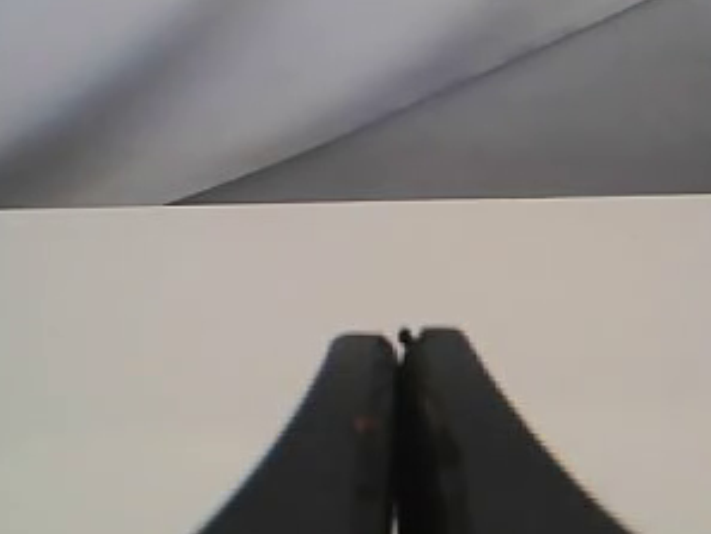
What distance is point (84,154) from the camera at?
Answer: Roughly 91.2 cm
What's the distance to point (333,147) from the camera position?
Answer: Roughly 96.0 cm
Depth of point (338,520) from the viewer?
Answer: Roughly 8.2 cm
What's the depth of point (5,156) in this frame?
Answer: Roughly 89.8 cm
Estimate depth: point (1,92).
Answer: Roughly 87.3 cm
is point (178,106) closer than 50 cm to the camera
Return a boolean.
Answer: False
